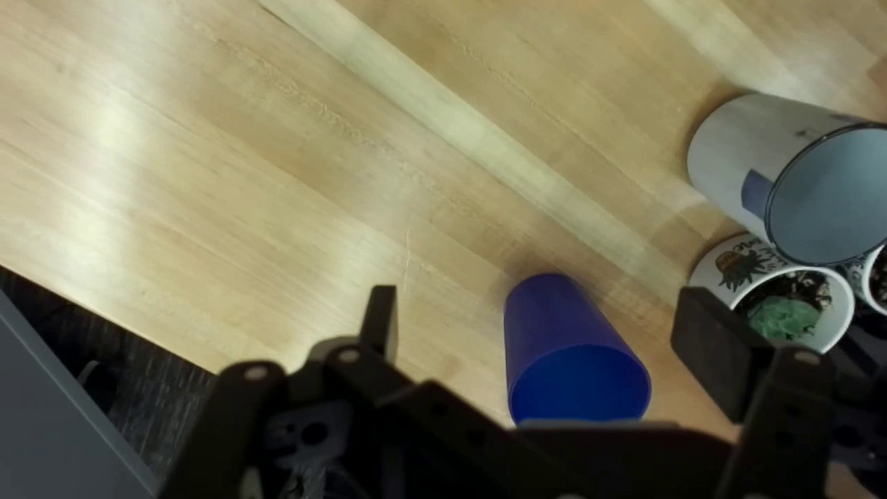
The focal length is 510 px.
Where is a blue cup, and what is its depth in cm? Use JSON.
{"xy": [551, 314], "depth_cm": 30.9}
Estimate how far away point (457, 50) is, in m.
0.300
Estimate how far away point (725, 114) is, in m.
0.301
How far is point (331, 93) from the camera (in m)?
0.310
